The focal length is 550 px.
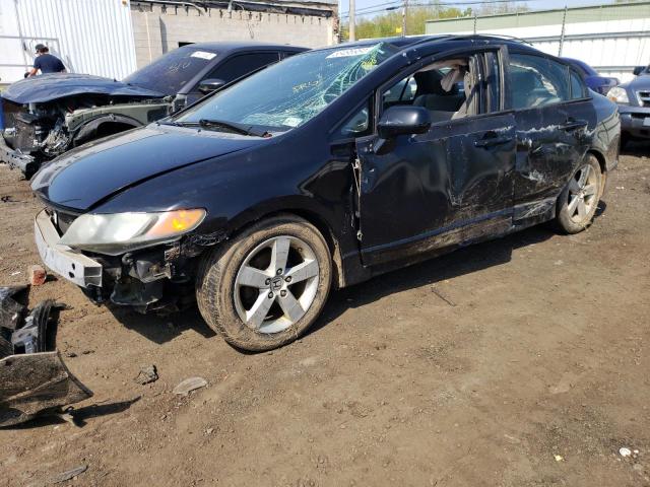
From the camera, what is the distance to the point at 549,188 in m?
4.66

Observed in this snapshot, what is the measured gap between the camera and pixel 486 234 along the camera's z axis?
4.23 metres

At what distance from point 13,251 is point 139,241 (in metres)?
2.91

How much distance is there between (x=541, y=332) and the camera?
11.6ft

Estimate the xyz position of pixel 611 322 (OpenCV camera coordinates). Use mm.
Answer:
(1907, 523, 3676)

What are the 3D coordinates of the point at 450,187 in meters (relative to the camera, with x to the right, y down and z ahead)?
(0.87, -0.39, 3.82)

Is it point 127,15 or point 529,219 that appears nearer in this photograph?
point 529,219

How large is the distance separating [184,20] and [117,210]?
16.1m

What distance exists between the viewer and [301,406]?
9.20 feet

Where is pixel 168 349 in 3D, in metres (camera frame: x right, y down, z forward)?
(-0.95, 0.64, 3.35)

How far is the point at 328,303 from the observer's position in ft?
12.9

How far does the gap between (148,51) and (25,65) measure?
343 centimetres

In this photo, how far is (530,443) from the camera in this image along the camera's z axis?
8.24 ft

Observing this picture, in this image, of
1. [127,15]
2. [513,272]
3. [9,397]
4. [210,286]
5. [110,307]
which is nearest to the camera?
[9,397]

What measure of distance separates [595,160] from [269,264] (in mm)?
3589

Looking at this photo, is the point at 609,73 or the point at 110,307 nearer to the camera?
the point at 110,307

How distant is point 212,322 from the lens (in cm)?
309

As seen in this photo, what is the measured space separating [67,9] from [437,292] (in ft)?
52.1

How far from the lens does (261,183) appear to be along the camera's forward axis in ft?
9.90

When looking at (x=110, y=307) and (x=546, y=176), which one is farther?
(x=546, y=176)

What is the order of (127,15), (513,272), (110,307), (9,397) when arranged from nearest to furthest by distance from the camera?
(9,397), (110,307), (513,272), (127,15)

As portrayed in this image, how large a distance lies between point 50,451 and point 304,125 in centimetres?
213

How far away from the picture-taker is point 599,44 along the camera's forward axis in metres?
19.3
